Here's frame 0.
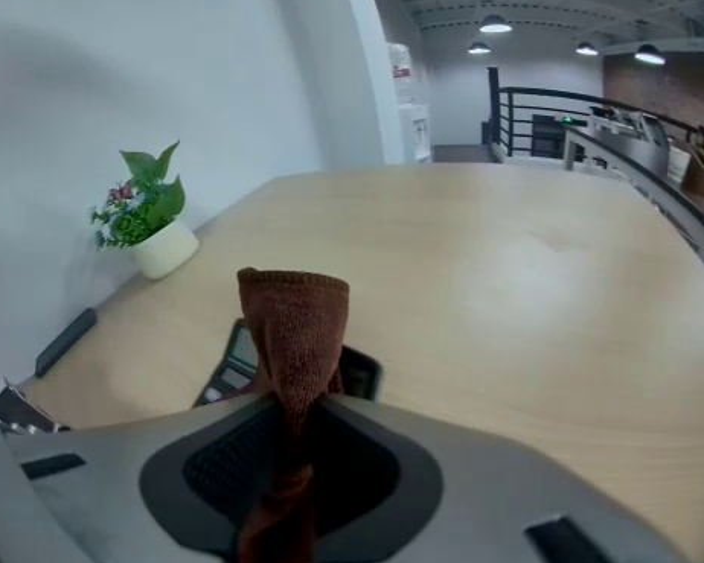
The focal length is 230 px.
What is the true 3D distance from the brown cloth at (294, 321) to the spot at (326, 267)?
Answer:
0.193 m
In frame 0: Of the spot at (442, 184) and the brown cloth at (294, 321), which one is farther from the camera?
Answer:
The spot at (442, 184)
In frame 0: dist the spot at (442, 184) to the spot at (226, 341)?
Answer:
0.456 m
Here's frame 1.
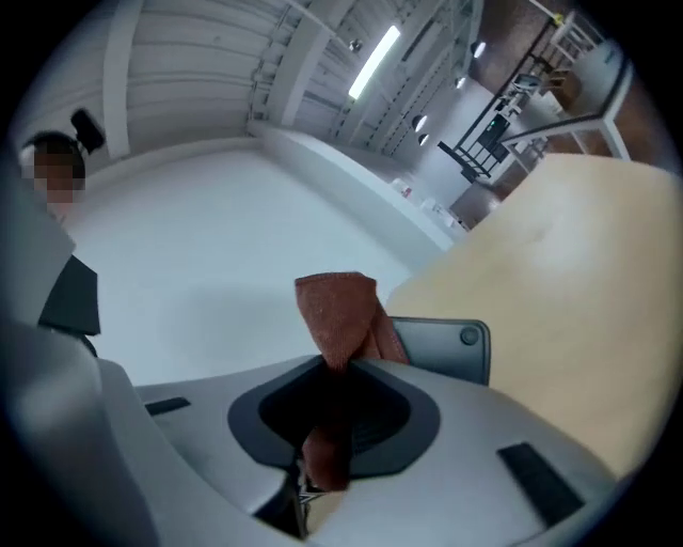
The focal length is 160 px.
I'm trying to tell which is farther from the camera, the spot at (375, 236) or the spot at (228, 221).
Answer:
The spot at (375, 236)
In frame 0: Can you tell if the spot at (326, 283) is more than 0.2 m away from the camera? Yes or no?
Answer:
No
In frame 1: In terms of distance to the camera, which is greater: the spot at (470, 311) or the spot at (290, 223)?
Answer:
The spot at (290, 223)
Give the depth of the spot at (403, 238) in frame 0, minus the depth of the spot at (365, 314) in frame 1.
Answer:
0.205 m
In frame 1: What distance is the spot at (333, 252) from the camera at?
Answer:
0.949 m
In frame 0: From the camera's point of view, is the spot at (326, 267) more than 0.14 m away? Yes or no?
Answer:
Yes
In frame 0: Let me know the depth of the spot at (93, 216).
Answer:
0.227 m
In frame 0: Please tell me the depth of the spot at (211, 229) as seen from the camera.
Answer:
0.462 m
